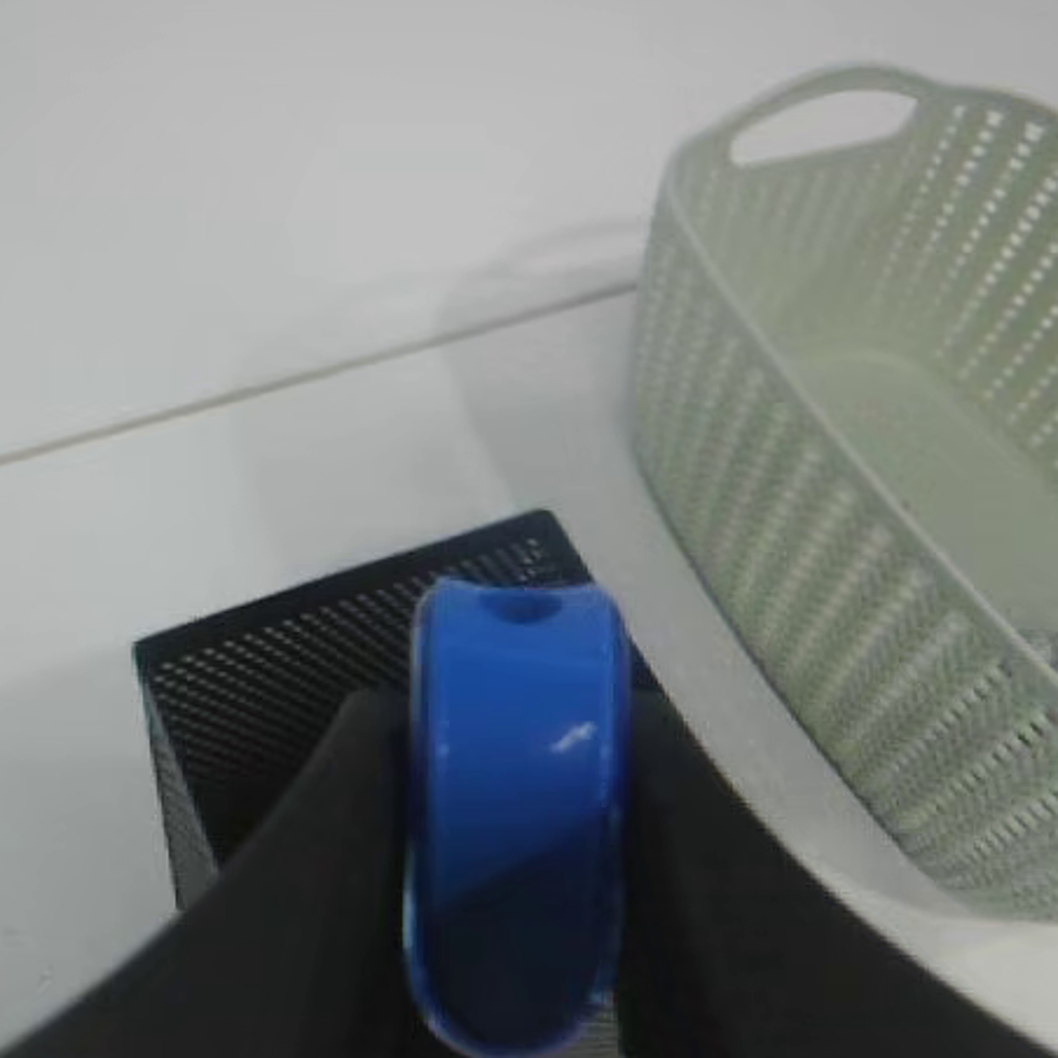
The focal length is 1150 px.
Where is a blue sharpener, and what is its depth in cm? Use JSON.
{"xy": [516, 843], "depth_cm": 9.6}
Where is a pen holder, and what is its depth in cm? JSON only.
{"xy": [289, 682], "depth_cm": 19.7}
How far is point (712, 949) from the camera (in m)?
0.075
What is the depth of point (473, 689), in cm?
9.8
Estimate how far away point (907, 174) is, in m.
0.361
